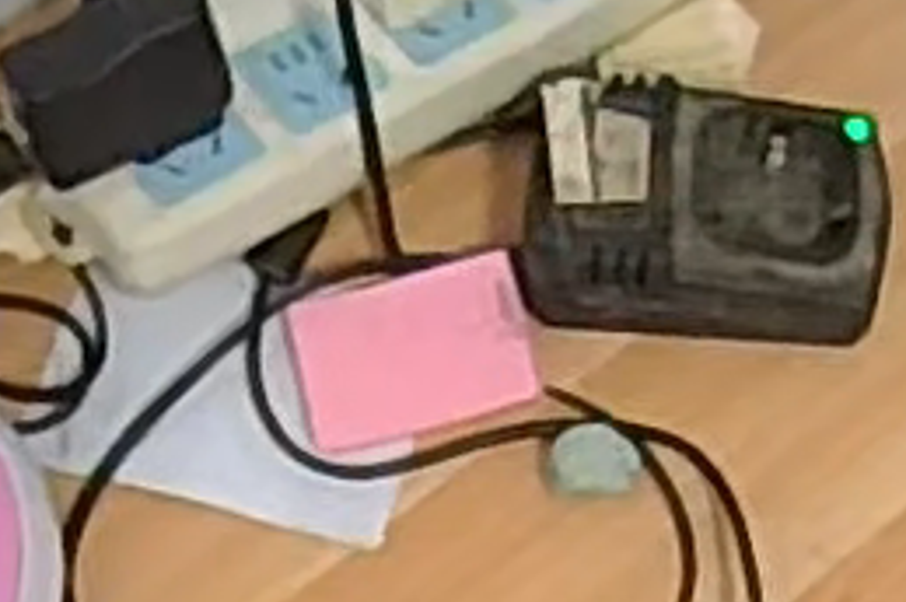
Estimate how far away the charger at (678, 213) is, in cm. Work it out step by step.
Edge pixels: (524, 211), (892, 211)
True size ~ 10.6 cm
Apparent size = 892 - 524 = 368 px
Focal length ~ 2230 px
Depth = focal length * true size / apparent size = 2230 * 10.6 / 368 = 64.2 cm
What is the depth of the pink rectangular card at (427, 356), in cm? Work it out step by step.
Edge pixels: (296, 387), (532, 329)
True size ~ 6.9 cm
Apparent size = sqrt((532 - 296)**2 + (387 - 329)**2) = 243 px
Depth = focal length * true size / apparent size = 2230 * 6.9 / 243 = 63.3 cm
